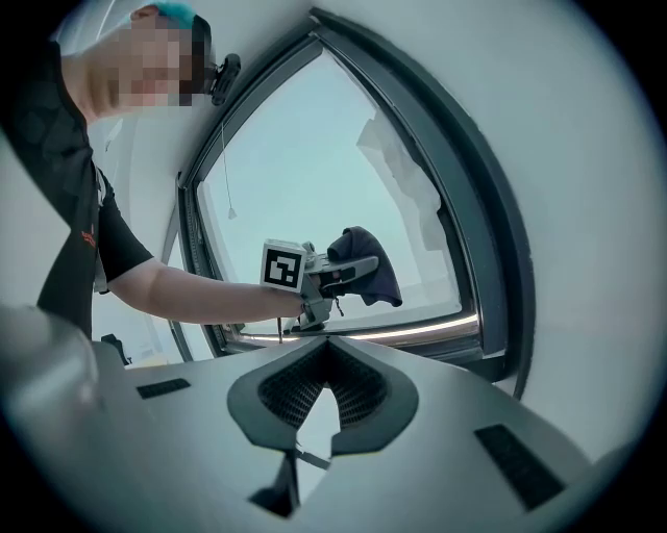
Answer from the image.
pixel (257, 251) camera depth (centimetres): 51
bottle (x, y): No bottle in this image
